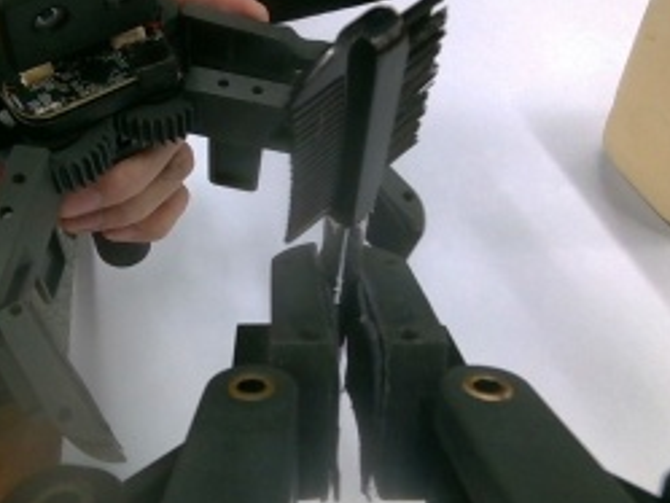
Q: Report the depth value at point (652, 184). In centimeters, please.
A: 30.3
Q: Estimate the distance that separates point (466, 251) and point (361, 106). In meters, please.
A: 0.246
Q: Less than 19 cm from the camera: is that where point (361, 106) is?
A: yes
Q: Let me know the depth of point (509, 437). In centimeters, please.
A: 6.4
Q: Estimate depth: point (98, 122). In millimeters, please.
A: 162
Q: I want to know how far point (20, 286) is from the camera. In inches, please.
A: 5.2
